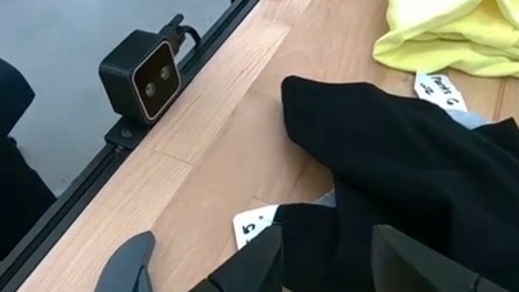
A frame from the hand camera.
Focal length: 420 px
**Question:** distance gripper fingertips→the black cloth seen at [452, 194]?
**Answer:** 0.138 m

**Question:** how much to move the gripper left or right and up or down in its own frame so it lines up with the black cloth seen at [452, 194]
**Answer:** right by 0.079 m and down by 0.034 m

